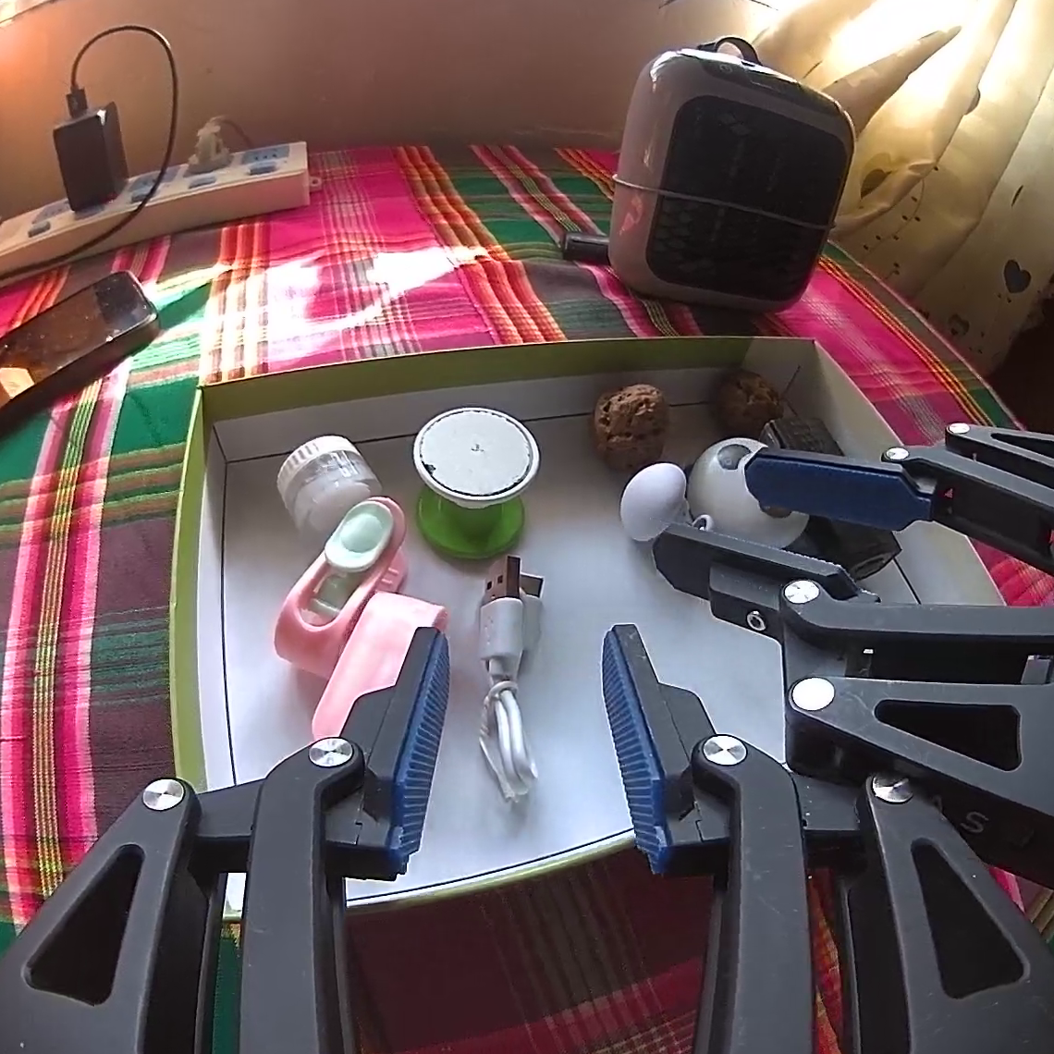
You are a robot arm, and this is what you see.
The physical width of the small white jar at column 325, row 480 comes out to 2.7 centimetres.
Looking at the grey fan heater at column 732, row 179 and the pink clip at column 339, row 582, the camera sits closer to the pink clip.
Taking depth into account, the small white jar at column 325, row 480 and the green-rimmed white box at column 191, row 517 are 3.9 centimetres apart.
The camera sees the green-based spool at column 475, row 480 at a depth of 14.7 centimetres.
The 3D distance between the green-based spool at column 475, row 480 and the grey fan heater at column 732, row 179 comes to 19.3 centimetres.
